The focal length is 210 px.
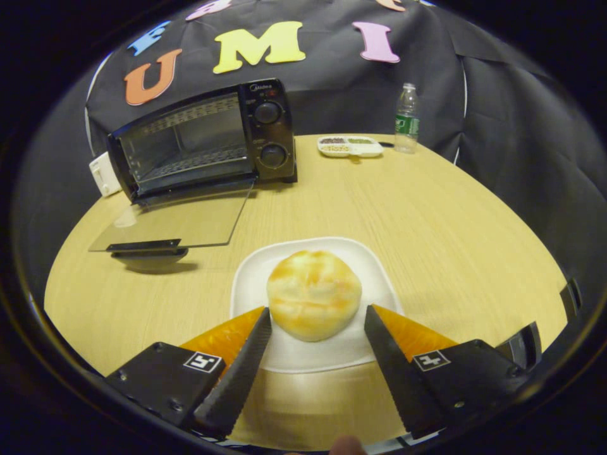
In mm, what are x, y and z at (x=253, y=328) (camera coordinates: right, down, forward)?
(-33, 72, 110)

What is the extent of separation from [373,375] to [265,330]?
0.088m

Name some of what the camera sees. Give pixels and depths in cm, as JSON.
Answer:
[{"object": "white square plate", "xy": [379, 279], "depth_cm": 17.0}]

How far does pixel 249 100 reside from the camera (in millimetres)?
222

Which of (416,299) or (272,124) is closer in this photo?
(416,299)

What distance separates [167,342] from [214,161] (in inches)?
13.08

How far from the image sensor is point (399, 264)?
18.4 centimetres

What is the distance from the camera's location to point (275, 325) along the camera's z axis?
0.464 ft

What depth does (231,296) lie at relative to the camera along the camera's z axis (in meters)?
0.162

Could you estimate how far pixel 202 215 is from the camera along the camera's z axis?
0.910 ft

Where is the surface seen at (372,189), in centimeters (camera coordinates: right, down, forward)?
(10.7, -6.7, 29.9)

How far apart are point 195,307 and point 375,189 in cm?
30.1

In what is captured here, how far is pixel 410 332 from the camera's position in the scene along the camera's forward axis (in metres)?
0.092

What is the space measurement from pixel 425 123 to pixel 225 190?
0.827 meters

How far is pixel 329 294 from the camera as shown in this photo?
12.7 centimetres

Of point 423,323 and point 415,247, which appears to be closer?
point 423,323

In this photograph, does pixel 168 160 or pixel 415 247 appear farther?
pixel 168 160

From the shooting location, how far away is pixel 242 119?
245 millimetres
